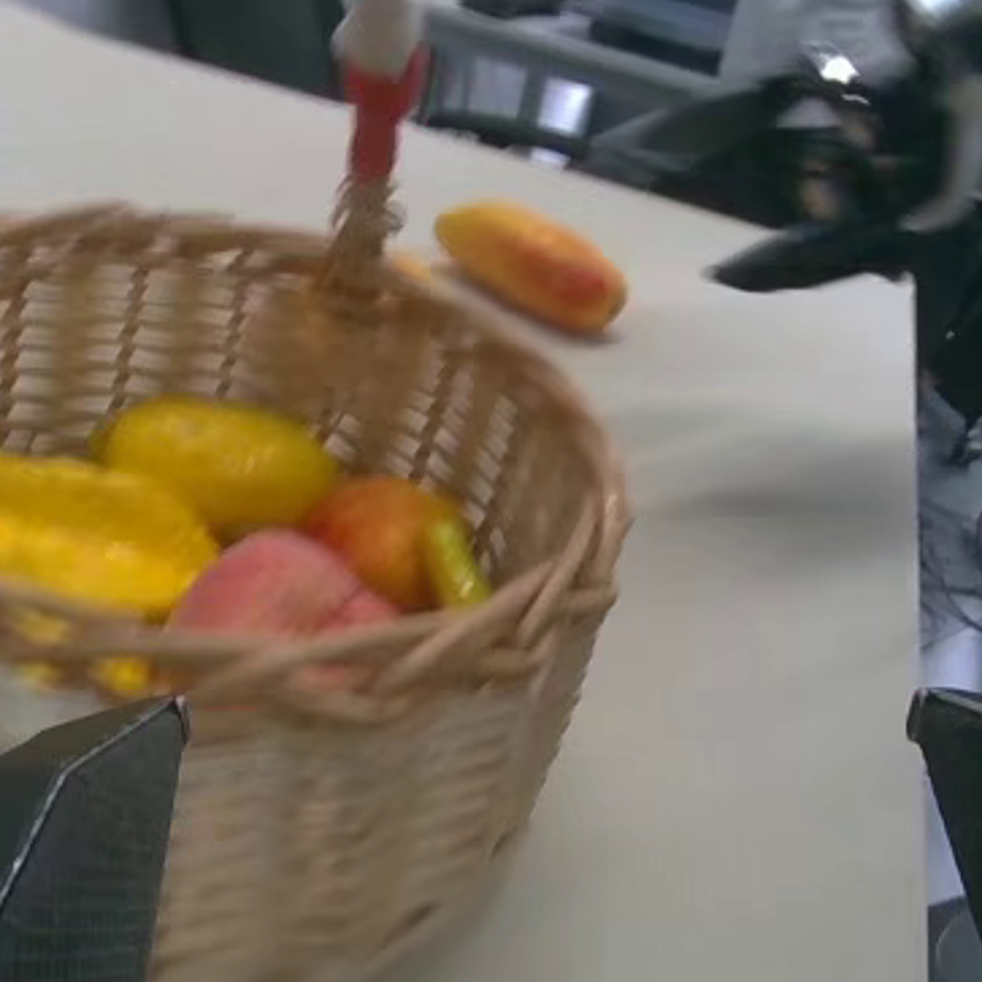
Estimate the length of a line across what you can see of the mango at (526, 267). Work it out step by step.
Real size ≈ 4.8 cm
Opposite edges: (509, 301), (551, 222)
Size in pixels = √((551 − 509)² + (301 − 222)²) = 89 px
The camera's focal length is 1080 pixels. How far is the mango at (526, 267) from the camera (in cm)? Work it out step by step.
Distance from the camera = focal length × real size / size in pixels = 1080 × 4.8 / 89 = 58.2 cm
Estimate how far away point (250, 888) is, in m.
0.199
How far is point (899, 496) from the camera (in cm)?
47.7
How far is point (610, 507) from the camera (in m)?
0.242
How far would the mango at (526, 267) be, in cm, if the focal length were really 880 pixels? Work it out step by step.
Distance from the camera = focal length × real size / size in pixels = 880 × 4.8 / 89 = 47.5 cm
